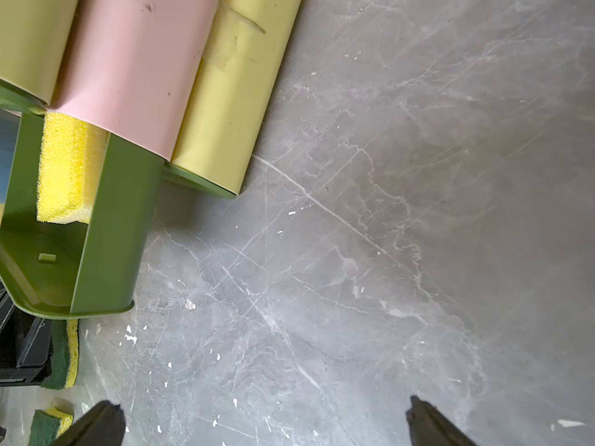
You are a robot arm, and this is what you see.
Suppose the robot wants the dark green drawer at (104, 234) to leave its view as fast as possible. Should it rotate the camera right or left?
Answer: right
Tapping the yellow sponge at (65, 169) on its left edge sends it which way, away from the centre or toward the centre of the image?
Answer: toward the centre
